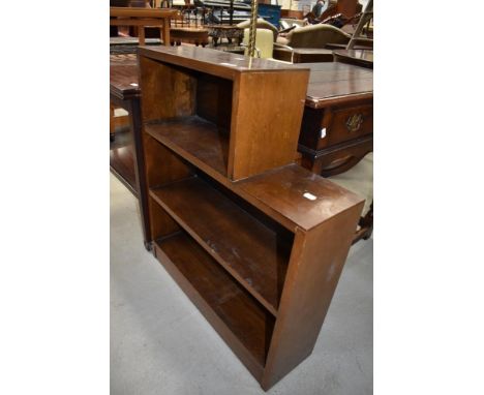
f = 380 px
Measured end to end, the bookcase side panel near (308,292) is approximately 62 centimetres.
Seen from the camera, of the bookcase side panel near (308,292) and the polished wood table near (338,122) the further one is the polished wood table.
